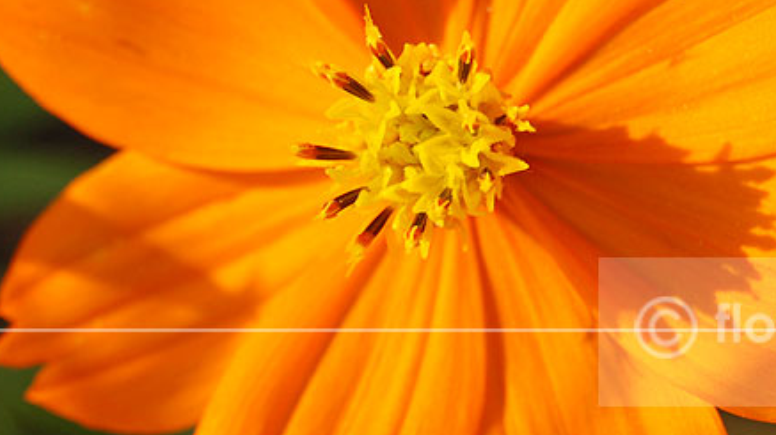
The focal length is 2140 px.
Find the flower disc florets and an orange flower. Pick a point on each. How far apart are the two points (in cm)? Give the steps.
Flower disc florets: pixel (418, 141), depth ≈ 11.7 cm
Orange flower: pixel (432, 130), depth ≈ 11.7 cm
Difference across the image ≈ 0.1 cm
Depth difference = 11.7 - 11.7 = 0.0 cm
Straight-line distance = √(difference across the image² + depth difference²) = √(0.1² + 0.0²) = 0.1 cm
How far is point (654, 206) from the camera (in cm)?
11.8
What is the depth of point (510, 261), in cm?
12.1
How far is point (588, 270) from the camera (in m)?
0.119
